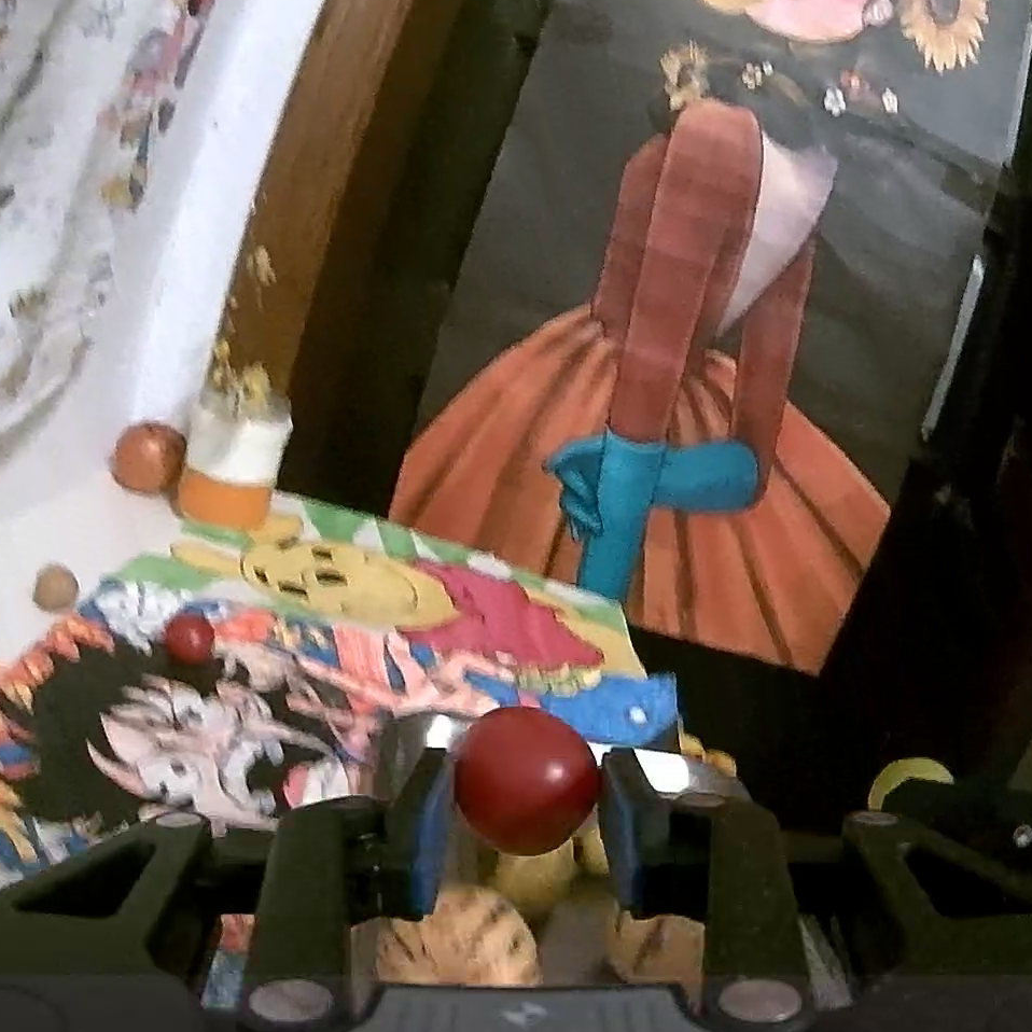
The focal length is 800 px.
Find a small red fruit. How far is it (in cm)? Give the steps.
Position in the image: (527, 779)
Opposite edges: (475, 833), (570, 727)
Size in pixels = √((570 − 475)² + (833 − 727)²) = 142 px
Physical size ≈ 2.6 cm
Distance = focal length × physical size ÷ size in pixels = 800 × 2.6 ÷ 142 = 14.6 cm
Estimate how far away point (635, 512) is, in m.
0.935
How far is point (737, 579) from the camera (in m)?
0.963
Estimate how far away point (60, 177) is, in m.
0.382
